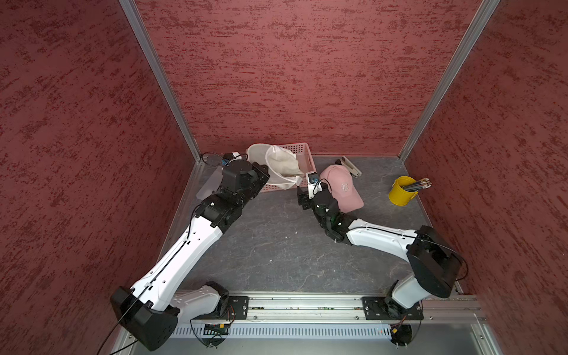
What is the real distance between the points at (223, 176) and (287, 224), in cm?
52.2
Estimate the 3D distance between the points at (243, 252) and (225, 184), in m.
0.47
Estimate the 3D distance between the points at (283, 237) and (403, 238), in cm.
53.4
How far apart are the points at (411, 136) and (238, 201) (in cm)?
101.3
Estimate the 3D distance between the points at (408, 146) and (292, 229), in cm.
79.9
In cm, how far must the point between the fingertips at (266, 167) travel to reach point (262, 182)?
10.3
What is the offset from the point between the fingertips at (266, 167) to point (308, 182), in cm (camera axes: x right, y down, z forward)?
14.5, 5.1, 0.2
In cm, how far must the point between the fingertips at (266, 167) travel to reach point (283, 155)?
15.9
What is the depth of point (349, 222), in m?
0.64
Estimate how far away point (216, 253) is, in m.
0.88
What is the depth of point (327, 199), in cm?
63.6
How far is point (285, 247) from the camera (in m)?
0.90
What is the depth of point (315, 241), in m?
0.92
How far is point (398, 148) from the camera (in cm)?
123.3
